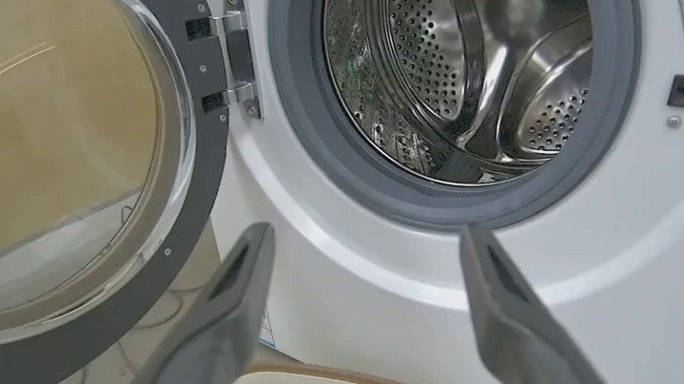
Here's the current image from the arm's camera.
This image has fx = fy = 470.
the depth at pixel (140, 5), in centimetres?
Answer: 42.7 cm
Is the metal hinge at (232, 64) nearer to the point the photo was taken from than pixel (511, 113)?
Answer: yes
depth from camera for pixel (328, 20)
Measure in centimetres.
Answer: 51.0 cm
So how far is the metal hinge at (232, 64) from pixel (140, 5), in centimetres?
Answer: 11.0 cm
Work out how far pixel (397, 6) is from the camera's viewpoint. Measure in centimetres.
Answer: 77.9 cm
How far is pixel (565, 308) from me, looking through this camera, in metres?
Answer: 0.405 m
